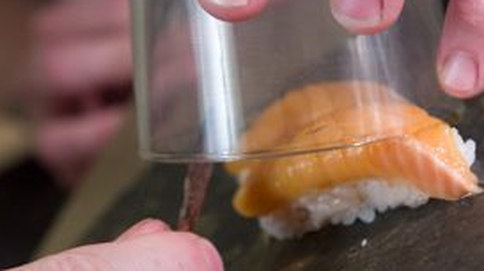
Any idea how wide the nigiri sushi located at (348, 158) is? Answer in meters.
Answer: 0.036
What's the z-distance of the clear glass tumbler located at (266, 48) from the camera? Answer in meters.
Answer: 0.484
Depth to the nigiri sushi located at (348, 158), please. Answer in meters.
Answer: 0.476
